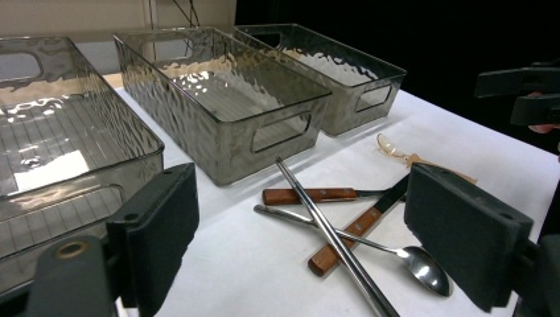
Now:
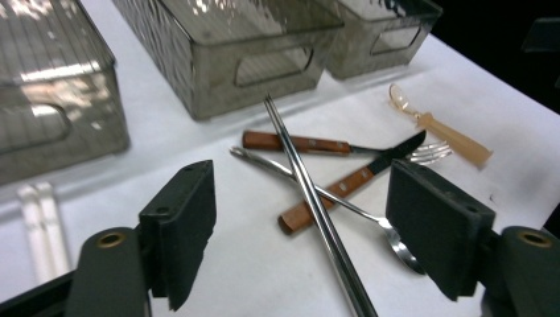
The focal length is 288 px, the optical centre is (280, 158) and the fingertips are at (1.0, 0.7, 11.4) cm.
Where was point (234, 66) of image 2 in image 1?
[251, 137]
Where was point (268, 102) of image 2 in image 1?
[280, 162]
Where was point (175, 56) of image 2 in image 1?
[198, 134]
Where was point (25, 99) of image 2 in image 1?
[93, 183]
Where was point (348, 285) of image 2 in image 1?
[383, 314]
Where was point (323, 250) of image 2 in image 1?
[353, 285]
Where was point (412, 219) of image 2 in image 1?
[437, 225]
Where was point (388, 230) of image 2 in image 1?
[407, 259]
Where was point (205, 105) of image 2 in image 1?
[227, 172]
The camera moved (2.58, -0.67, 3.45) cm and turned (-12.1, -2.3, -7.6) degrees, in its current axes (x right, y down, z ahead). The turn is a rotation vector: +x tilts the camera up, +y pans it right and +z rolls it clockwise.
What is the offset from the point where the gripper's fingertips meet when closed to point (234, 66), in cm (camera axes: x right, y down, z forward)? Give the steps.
Same point in image 1: (251, 137)
Lens distortion: small
Without the rotation = (251, 137) rotated by (12.1, 2.3, 7.6) degrees = (269, 71)
Disparity in x = 269 - 234 = 35 px
Pixels from centre = 269 - 280 = -11 px
Depth = (focal length * move right - pixels from centre * move ahead) / disparity = (288 * 2.58 - (-11) * 3.45) / 35 = (743.04 - (-37.95)) / 35 = 780.99 / 35 = 22.3 cm
Right of the camera = (x - centre x) * depth / focal length = (234 - 280) * 22.3 / 288 = -3.6 cm
Down from the camera = (y - centre y) * depth / focal length = (66 - 158) * 22.3 / 288 = -7.1 cm
Offset = (right, down, depth) - fingertips = (-3.6, -7.1, 22.3) - (1.0, 0.7, 11.4) = (-4.6, -7.8, 10.9) cm
Would the fingertips close on that exact spot? no
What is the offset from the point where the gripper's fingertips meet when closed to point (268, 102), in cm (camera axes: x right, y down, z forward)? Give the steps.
Same point in image 1: (280, 162)
Lens distortion: small
Without the rotation = (280, 162) rotated by (12.1, 2.3, 7.6) degrees = (295, 101)
Disparity in x = 295 - 268 = 27 px
Pixels from centre = 295 - 280 = 15 px
Depth = (focal length * move right - pixels from centre * move ahead) / disparity = (288 * 2.58 - 15 * 3.45) / 27 = (743.04 - 51.75) / 27 = 691.29 / 27 = 25.6 cm
Right of the camera = (x - centre x) * depth / focal length = (268 - 280) * 25.6 / 288 = -1.1 cm
Down from the camera = (y - centre y) * depth / focal length = (102 - 158) * 25.6 / 288 = -5.0 cm
Offset = (right, down, depth) - fingertips = (-1.1, -5.0, 25.6) - (1.0, 0.7, 11.4) = (-2.1, -5.7, 14.2) cm
Would the fingertips close on that exact spot? no
